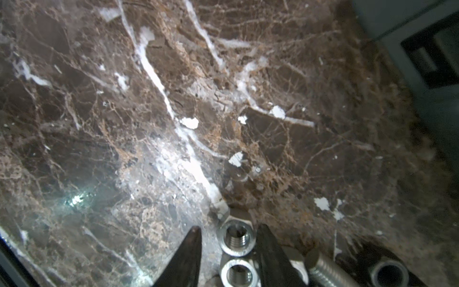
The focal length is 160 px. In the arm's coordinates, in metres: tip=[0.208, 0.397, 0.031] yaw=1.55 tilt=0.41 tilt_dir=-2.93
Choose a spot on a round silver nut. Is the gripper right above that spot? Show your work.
Round silver nut: at (235, 233)
Where the gripper would land: (229, 226)
Gap right in the image ≈ 0.003 m
Gap up in the image ≈ -0.009 m
Image right, in the arm's axes = (cos(yaw), sin(yaw)) = (cos(1.55), sin(1.55)) = (0.021, 1.000)
Image up, in the arm's axes = (-sin(yaw), cos(yaw)) = (-1.000, 0.021)
Move = gap right × image right + gap up × image up = 0.003 × (0.021, 1.000) + (-0.009) × (-1.000, 0.021) = (0.009, 0.003) m
Goal = tip + move = (0.208, 0.397) + (0.009, 0.003) = (0.217, 0.400) m
Distance to move = √(0.009² + 0.003²) = 0.009 m
Lined up (within 0.02 m)? 0.009 < 0.02, so yes
